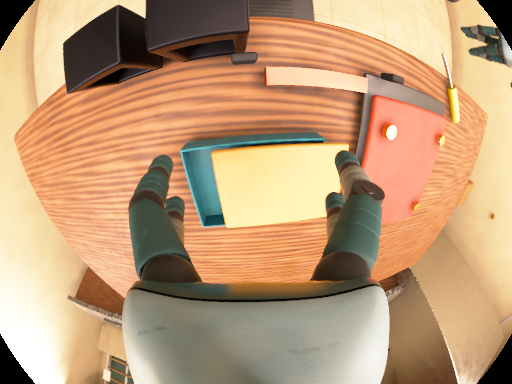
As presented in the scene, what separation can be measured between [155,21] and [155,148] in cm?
18.3

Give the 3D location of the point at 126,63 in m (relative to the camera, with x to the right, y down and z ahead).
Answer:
(-0.105, -0.105, 0.088)

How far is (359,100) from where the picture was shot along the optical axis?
0.679 feet

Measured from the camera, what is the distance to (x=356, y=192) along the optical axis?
0.069 meters

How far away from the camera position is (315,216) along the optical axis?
26.0 cm

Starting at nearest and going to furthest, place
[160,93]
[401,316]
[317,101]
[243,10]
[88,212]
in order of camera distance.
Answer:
1. [243,10]
2. [160,93]
3. [317,101]
4. [88,212]
5. [401,316]

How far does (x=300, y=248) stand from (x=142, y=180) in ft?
1.217

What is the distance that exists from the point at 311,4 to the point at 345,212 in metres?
0.986

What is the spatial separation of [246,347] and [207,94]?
0.235 metres

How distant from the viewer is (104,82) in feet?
0.390

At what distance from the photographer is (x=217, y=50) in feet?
0.493

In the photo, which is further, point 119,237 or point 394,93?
point 119,237

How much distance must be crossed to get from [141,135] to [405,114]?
40.6 centimetres

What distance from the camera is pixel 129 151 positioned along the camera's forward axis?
21.9 cm

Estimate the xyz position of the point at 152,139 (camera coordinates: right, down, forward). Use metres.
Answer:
(-0.149, -0.075, 0.216)

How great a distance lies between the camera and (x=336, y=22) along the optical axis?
0.649 metres

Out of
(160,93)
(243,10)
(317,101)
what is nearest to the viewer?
(243,10)

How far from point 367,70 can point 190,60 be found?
0.243 m

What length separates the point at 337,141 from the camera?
24.4 centimetres

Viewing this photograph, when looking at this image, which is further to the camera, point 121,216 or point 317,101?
point 121,216

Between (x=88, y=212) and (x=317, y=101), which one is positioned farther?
(x=88, y=212)

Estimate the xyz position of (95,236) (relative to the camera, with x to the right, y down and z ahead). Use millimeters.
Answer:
(-423, 117, 318)

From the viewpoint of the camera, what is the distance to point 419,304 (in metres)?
0.669
